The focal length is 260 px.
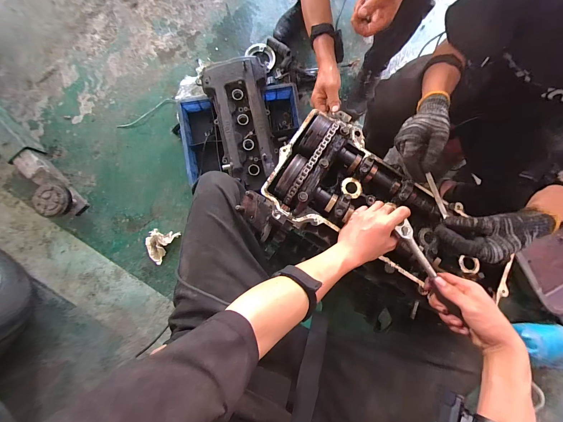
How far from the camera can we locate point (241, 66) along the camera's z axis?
2.757 ft

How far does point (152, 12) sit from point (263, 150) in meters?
0.822

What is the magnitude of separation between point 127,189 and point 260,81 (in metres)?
0.656

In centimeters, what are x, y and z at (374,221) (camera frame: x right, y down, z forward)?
(14.7, 1.6, 40.6)

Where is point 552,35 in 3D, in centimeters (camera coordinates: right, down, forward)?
(44.7, -29.0, 42.5)

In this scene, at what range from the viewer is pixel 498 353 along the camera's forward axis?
0.343 m

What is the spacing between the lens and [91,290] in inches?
38.22

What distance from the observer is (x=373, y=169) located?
0.488m

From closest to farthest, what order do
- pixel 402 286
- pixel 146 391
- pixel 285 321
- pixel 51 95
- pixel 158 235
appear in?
pixel 146 391, pixel 285 321, pixel 402 286, pixel 158 235, pixel 51 95

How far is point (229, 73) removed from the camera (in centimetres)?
84.4

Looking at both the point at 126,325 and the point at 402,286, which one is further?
the point at 126,325

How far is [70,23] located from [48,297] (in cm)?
110.4

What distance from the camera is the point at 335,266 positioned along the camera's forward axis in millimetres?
381

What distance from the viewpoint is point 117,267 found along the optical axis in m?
0.949

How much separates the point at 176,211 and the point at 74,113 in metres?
0.570

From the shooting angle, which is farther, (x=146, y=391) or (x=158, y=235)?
(x=158, y=235)

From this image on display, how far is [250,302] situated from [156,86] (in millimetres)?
1055

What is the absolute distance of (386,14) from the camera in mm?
501

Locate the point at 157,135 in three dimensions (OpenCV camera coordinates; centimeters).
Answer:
(-46.9, -28.8, 97.7)

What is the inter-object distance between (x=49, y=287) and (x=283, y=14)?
1.374m

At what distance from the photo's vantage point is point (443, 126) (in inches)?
17.17

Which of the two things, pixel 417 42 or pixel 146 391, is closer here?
pixel 146 391

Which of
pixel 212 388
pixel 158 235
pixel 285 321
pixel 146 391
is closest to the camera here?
pixel 146 391
